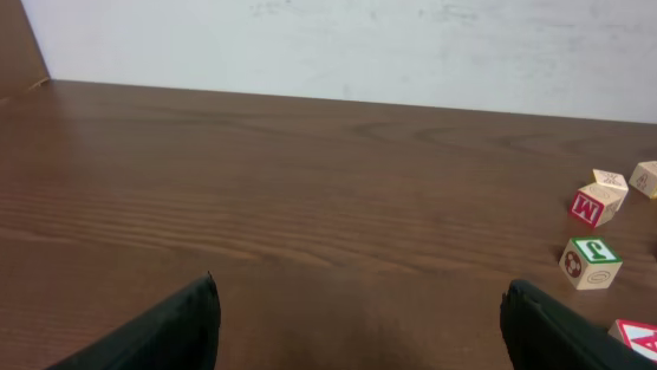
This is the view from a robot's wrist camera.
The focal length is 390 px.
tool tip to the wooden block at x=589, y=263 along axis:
16.0 cm
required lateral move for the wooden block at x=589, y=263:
Right
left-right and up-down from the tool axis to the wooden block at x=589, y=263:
17.6 cm right; 12.7 cm down
